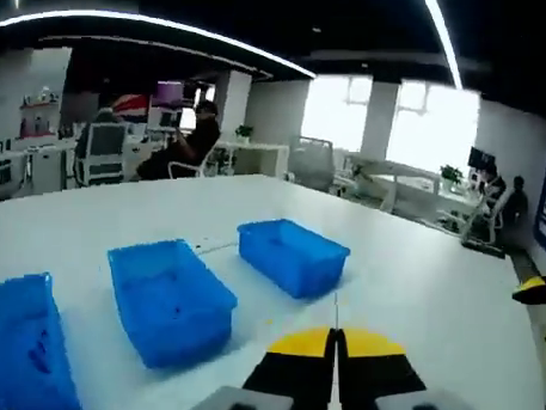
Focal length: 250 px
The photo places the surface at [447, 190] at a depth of 2.32 m.
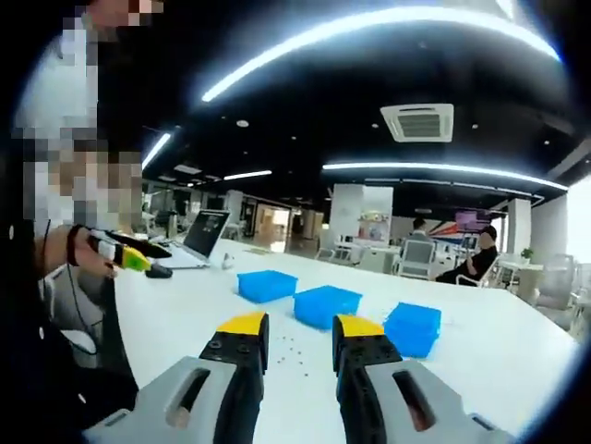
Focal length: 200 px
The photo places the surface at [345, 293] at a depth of 0.52 m.
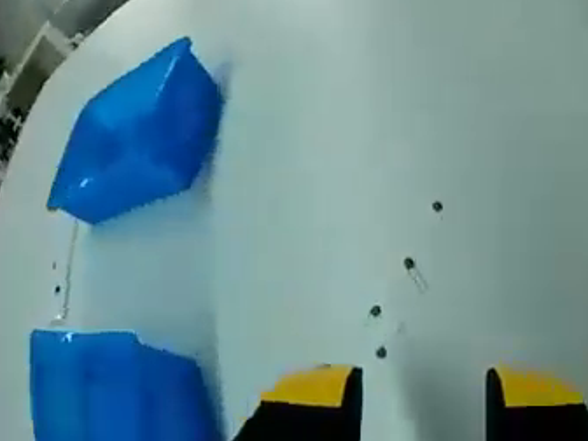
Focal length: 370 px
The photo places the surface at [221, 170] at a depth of 0.26 m.
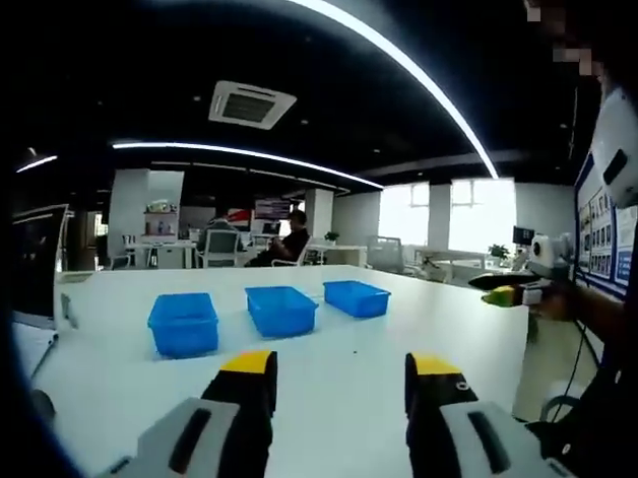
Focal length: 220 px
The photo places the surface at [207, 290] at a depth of 0.61 m.
